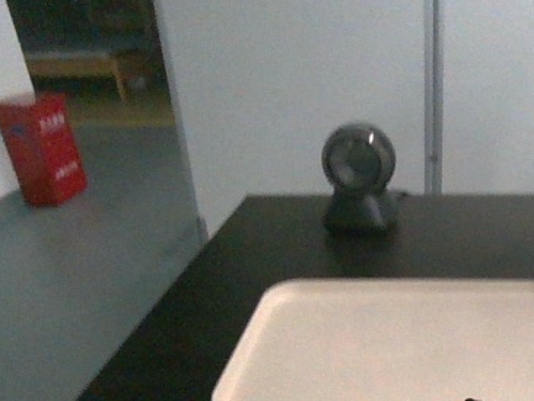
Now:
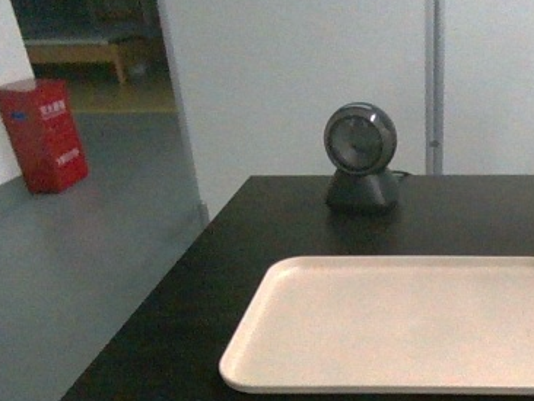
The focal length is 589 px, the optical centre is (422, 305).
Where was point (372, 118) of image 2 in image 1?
[371, 139]
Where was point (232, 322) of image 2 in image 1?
[227, 351]
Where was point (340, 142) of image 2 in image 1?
[338, 162]
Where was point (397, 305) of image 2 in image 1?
[396, 333]
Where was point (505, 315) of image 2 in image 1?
[507, 344]
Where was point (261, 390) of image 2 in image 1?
out of view
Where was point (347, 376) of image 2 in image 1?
out of view
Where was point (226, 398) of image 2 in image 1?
out of view
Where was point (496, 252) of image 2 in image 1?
[497, 277]
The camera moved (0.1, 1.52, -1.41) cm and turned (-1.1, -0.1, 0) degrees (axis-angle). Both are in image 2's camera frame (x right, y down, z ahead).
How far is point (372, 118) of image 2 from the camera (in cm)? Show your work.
Match in image 1: (371, 139)
Lens distortion: small
With the camera's turn undone = (371, 139) rotated by (1.1, 0.1, 0) degrees = (372, 127)
Disparity in y = 127 - 118 = 9 px, too small to triangulate
Estimated depth ≈ 72.4 cm
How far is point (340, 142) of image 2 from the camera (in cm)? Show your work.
Match in image 1: (338, 162)
Lens distortion: small
With the camera's turn undone = (338, 162) rotated by (1.1, 0.1, 0) degrees = (339, 150)
Disparity in y = 150 - 142 = 8 px, too small to triangulate
Estimated depth ≈ 73.6 cm
